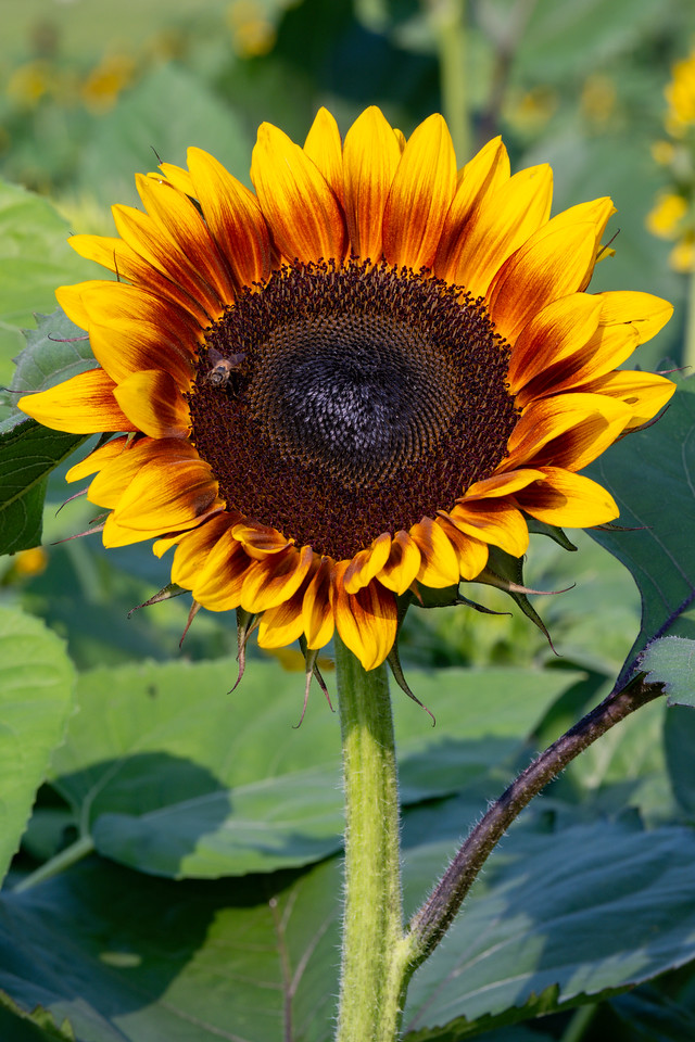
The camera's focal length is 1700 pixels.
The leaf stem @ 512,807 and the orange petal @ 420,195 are 17 cm apart.
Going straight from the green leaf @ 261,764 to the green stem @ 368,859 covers 21 cm.
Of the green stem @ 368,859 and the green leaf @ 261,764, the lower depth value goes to the green stem.
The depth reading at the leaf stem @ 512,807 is 43 cm.
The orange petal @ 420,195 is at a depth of 47 cm.
